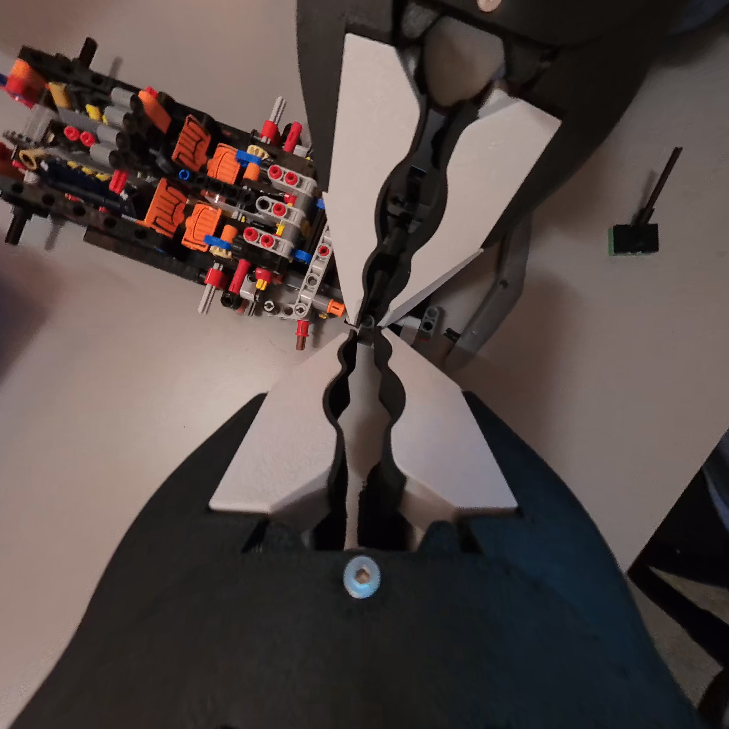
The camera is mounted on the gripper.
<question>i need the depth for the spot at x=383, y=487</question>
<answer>18.1 centimetres.</answer>
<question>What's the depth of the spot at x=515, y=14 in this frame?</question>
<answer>7.2 centimetres.</answer>
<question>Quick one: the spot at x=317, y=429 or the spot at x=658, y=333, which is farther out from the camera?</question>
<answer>The spot at x=658, y=333.</answer>
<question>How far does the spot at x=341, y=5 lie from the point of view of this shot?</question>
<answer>7.8 centimetres.</answer>
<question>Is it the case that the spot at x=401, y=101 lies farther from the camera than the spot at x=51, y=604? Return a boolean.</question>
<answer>False</answer>
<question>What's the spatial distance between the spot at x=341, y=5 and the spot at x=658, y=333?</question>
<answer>22.1 centimetres.</answer>
